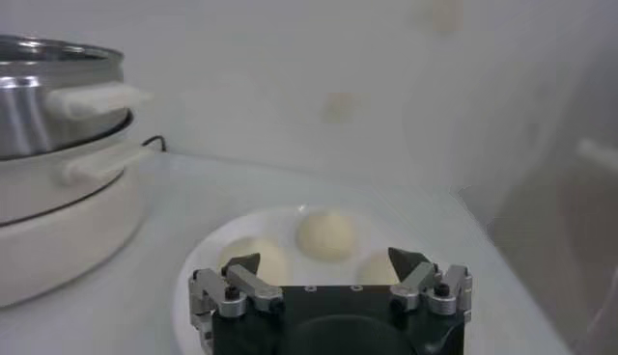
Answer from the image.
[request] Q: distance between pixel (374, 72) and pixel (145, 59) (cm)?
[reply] 42.7
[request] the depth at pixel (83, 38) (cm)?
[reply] 60.0
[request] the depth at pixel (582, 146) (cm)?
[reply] 55.9
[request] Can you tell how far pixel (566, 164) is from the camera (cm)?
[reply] 56.8
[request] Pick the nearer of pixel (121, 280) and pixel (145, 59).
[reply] pixel (121, 280)
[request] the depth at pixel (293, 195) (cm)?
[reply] 59.1
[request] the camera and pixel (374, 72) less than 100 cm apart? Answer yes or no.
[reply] Yes
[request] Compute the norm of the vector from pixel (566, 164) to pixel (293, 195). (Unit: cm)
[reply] 49.8
